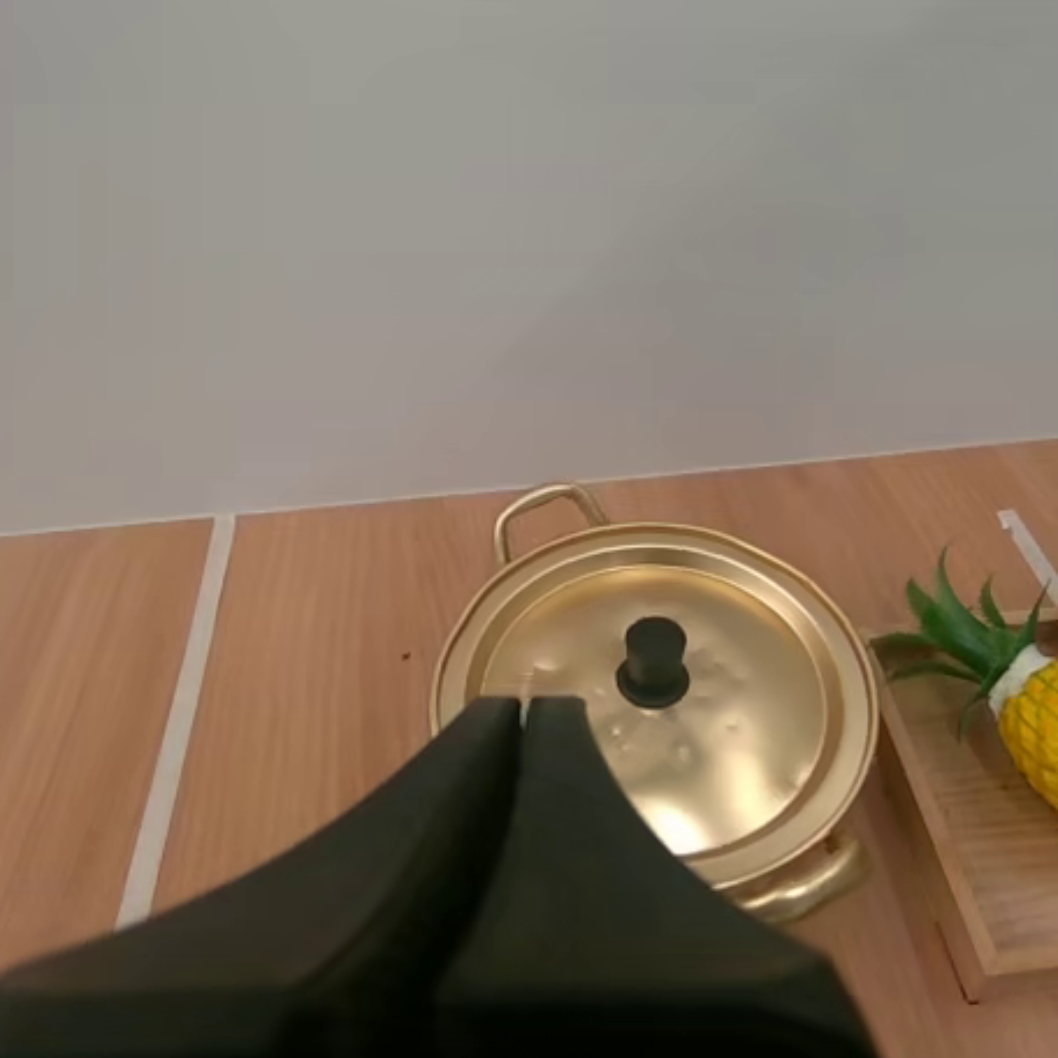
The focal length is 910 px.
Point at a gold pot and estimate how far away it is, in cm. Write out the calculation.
Position in the image: (725, 676)
Endpoints: (490, 580), (857, 788)
Span in the image = sqrt((857 - 490)**2 + (788 - 580)**2) = 422 px
Actual span ~ 16.8 cm
Distance from the camera = focal length * actual span / span in the image = 910 * 16.8 / 422 = 36.2 cm
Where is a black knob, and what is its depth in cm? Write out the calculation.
Position in the image: (650, 674)
Endpoints: (653, 618), (653, 708)
Span in the image = 708 - 618 = 90 px
Actual span ~ 3.4 cm
Distance from the camera = focal length * actual span / span in the image = 910 * 3.4 / 90 = 34.4 cm
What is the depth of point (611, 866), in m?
0.07
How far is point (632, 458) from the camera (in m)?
0.53
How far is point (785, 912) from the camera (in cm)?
26.6
